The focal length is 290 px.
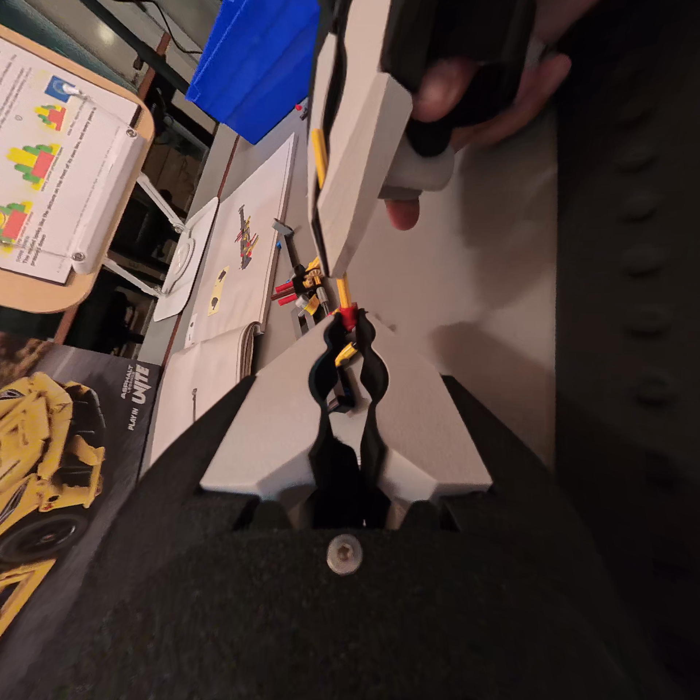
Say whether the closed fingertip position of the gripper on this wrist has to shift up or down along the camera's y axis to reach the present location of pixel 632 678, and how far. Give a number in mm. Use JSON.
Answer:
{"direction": "down", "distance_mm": 60}

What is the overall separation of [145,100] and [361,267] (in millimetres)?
2188

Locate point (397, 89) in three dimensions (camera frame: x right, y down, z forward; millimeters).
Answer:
(15, -80, 90)

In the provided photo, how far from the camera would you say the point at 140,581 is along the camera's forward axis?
4.9cm

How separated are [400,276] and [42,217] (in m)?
0.46

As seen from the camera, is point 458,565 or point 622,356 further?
point 622,356

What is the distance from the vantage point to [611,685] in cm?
3.8

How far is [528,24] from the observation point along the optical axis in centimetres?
9.2

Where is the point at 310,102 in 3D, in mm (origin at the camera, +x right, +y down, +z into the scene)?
(-19, -118, 140)

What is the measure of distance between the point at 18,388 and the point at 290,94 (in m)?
0.49

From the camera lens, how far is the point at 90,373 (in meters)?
0.39

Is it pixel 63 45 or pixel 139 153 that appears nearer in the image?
pixel 139 153

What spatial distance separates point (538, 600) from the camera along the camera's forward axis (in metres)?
0.04

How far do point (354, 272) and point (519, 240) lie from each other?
11.2cm

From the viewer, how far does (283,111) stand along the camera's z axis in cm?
41.3

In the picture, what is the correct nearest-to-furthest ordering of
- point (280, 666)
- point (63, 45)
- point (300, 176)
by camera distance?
point (280, 666), point (300, 176), point (63, 45)

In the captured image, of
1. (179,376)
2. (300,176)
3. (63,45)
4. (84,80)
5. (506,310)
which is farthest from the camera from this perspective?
(63,45)

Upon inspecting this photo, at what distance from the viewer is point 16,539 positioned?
29.6 centimetres

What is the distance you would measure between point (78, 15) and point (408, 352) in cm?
527.7

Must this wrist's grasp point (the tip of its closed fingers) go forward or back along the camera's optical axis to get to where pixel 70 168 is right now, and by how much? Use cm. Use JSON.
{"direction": "forward", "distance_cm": 22.7}

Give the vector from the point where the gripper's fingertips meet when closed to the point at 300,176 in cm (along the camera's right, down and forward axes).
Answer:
(-5.7, -18.3, 18.2)

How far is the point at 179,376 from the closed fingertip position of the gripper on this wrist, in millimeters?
301

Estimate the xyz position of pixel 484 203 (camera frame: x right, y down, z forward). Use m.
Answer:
(0.077, -0.083, 0.167)

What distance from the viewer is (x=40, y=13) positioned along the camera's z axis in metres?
2.82

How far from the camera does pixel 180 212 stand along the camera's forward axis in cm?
139.5

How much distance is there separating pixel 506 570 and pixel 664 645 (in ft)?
0.23

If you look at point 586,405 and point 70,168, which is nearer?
point 586,405
